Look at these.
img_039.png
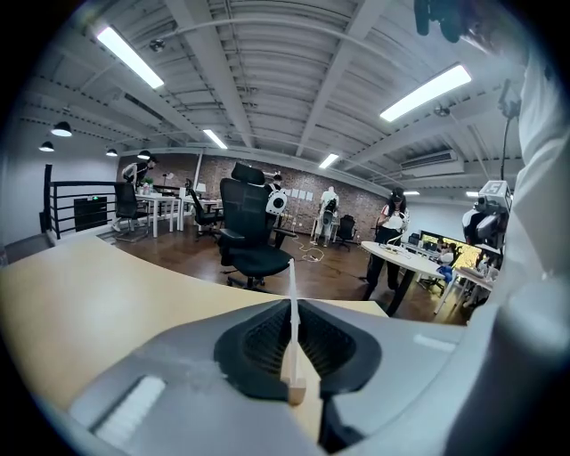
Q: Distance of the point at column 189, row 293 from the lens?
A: 21 cm, roughly.
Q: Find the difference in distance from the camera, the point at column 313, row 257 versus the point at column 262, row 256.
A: Around 169 cm, I think.
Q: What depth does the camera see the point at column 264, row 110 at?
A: I'd estimate 230 cm.
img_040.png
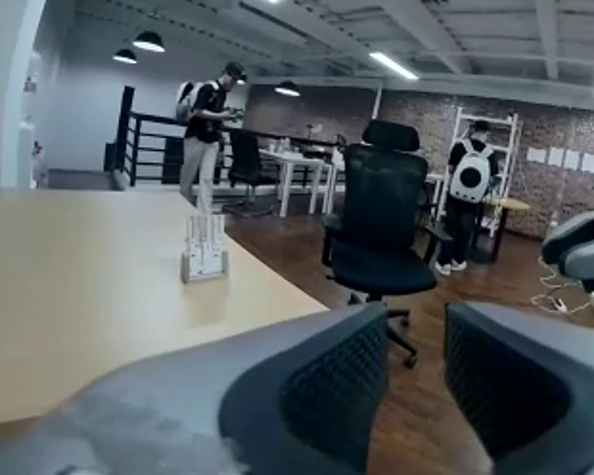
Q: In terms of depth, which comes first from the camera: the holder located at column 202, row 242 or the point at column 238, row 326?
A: the point at column 238, row 326
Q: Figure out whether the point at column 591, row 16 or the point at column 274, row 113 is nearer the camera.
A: I'd say the point at column 591, row 16.
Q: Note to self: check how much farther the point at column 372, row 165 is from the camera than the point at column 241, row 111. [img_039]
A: Around 129 cm, I think.
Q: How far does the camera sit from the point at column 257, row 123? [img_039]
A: Roughly 282 cm from the viewpoint.
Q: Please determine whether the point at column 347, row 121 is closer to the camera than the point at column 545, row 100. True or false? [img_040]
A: false
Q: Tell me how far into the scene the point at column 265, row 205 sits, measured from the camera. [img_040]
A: About 408 cm from the camera.
